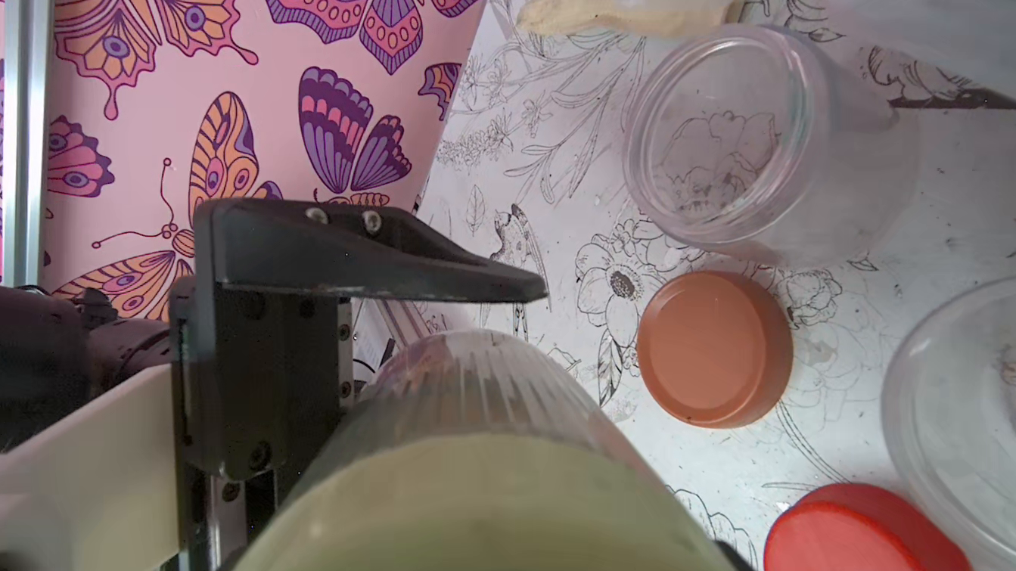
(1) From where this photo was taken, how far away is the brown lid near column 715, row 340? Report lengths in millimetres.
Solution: 278 mm.
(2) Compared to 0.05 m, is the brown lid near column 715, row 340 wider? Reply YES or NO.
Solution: YES.
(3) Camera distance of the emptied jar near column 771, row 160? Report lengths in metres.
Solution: 0.183 m.
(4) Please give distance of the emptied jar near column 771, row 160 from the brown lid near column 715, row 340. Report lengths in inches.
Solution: 4.7 in.
